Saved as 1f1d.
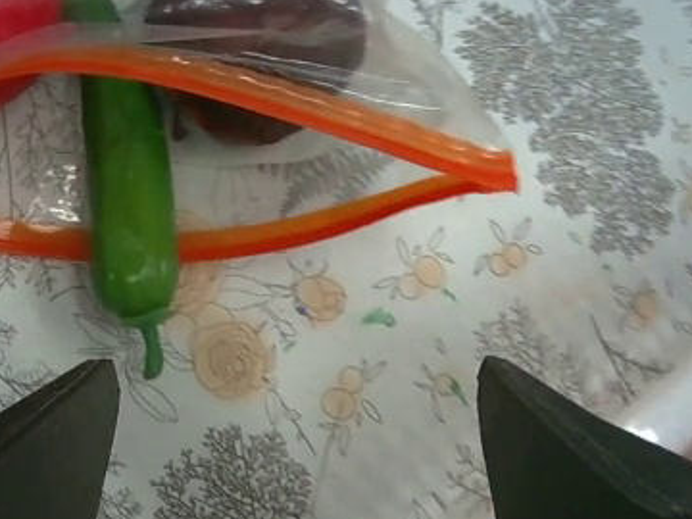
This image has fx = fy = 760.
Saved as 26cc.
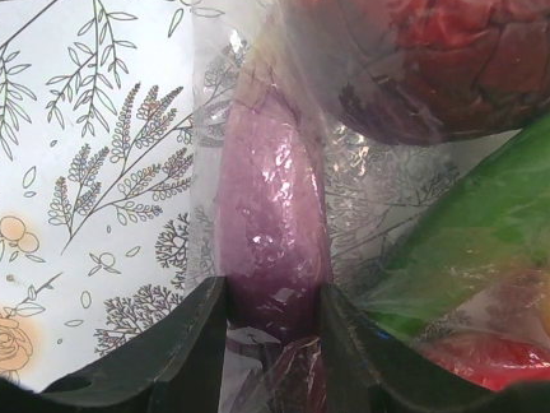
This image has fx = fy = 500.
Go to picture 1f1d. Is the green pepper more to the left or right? left
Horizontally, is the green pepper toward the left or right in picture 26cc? right
